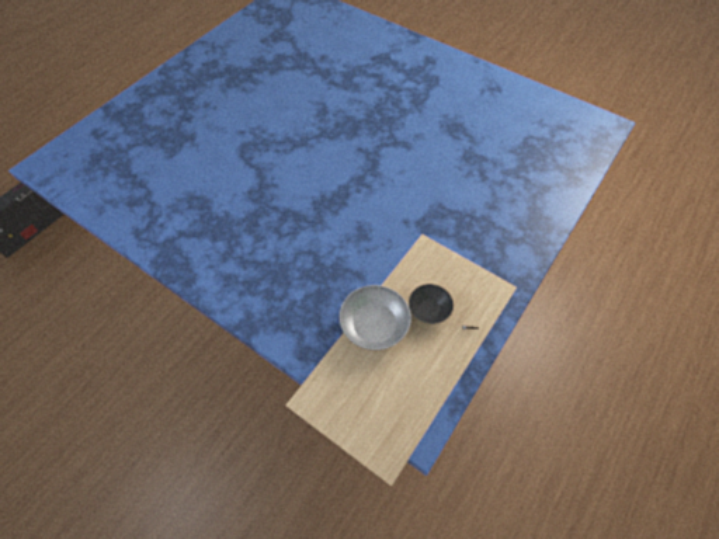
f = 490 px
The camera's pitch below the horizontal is 59°.
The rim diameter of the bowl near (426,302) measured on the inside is 9 centimeters.
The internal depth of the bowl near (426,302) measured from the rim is 2 centimeters.
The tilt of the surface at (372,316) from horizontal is 0°.
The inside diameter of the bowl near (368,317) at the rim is 13 centimeters.
